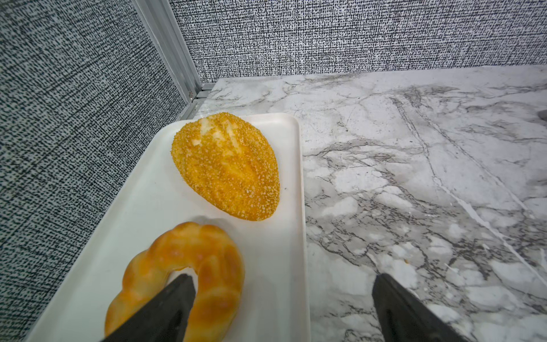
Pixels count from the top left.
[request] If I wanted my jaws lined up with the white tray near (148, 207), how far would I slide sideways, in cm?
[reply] Left 15.0 centimeters
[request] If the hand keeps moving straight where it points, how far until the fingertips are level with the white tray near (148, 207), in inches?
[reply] 4.6 inches
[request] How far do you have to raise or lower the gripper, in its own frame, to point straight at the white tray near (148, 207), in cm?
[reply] Down 4.3 centimeters
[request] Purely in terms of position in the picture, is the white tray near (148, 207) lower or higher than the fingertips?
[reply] Higher
